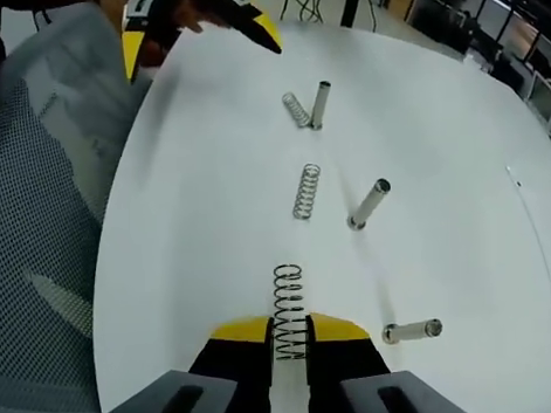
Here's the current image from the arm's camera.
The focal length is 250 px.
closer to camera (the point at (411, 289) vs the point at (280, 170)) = the point at (411, 289)
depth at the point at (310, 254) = 192 mm
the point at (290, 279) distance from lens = 180 mm
